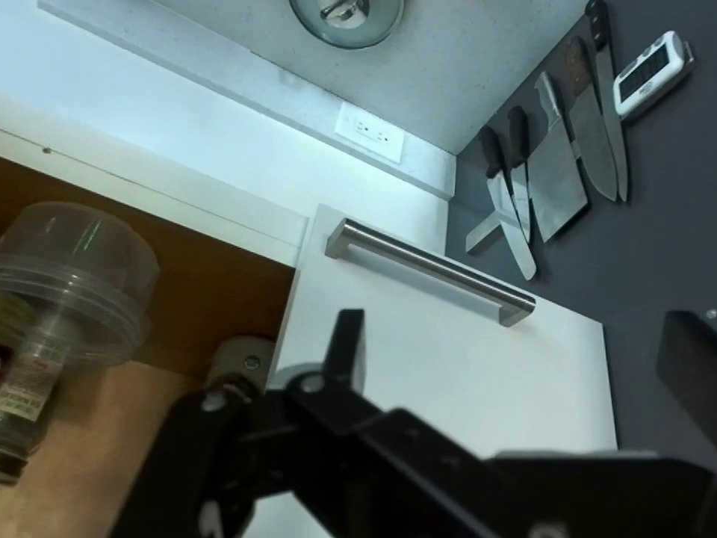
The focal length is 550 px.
- the spot at (602, 351) camera range: 0.494m
- the spot at (681, 31) ↔ the spot at (602, 351) distance: 0.355m
- the spot at (441, 125) to the spot at (202, 323) depth separation: 0.463m
- the spot at (441, 125) to the spot at (547, 40) dist: 0.233m
- range to the spot at (547, 40): 0.809m
